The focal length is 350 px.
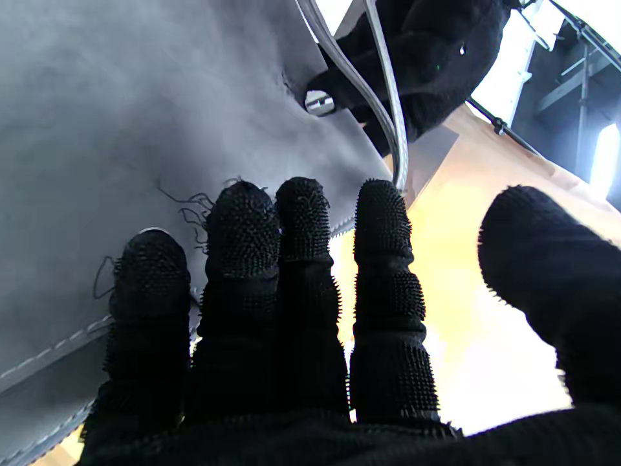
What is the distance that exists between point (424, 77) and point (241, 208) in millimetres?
144

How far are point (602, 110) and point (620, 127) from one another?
1.973ft

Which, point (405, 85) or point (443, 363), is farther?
point (443, 363)

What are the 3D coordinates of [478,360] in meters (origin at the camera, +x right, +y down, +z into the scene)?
(0.315, 0.240, 0.670)

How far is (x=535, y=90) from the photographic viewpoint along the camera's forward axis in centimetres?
473.3

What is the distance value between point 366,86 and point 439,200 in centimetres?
68.9

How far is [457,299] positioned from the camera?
2.370 feet

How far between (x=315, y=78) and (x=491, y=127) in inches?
39.52

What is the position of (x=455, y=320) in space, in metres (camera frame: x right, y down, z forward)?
(0.283, 0.170, 0.699)

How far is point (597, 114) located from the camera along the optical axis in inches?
163.94

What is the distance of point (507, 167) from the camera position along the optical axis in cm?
95.5

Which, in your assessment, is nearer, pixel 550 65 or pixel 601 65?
pixel 601 65

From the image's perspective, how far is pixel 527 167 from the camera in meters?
0.99

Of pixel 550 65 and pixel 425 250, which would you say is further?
pixel 550 65

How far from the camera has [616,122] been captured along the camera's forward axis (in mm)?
3791

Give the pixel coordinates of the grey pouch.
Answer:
(52, 129)

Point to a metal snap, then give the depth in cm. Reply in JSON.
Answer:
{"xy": [317, 103], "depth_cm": 19.2}

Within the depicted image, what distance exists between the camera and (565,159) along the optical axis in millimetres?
4086

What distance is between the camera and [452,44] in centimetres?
18.3
